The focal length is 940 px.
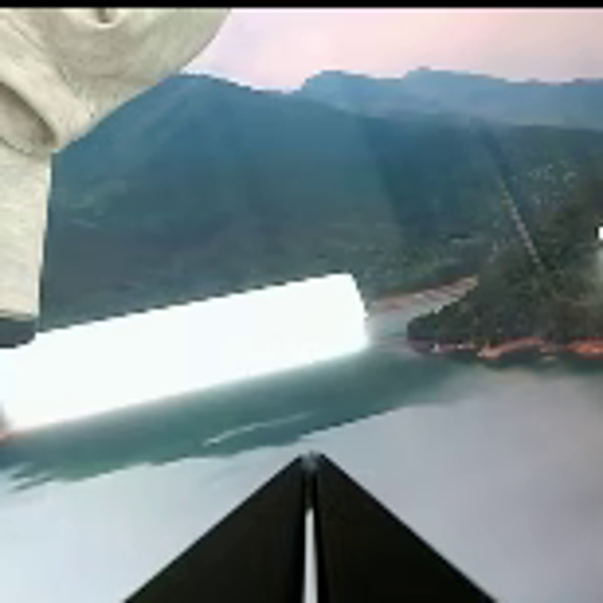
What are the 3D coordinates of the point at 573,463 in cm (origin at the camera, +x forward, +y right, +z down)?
(56.3, 16.3, 9.8)

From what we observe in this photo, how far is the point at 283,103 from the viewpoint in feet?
2.02

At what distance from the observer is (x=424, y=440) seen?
54.1 cm

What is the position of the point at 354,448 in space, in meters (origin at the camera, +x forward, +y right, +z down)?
(0.526, 0.030, 0.083)

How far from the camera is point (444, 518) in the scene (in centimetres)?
52.3

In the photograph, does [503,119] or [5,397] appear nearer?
[5,397]

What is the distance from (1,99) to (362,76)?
9.91 inches

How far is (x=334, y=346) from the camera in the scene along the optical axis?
55.1cm

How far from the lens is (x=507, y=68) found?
0.69m

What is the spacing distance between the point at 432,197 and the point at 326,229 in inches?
3.20

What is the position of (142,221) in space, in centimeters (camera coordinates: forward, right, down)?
(54.8, -9.2, -4.7)

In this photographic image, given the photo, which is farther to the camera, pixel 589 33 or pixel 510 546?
pixel 589 33

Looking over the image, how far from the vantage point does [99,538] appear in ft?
1.52

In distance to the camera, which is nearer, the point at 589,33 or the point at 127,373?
the point at 127,373

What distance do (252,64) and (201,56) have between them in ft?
0.11

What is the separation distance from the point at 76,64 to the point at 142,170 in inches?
3.07

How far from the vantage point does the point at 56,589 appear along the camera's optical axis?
446mm

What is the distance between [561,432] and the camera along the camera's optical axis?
57.1 centimetres

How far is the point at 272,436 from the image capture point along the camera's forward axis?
0.52 meters

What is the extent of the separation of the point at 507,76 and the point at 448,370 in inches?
9.54

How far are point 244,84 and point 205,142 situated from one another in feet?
0.18
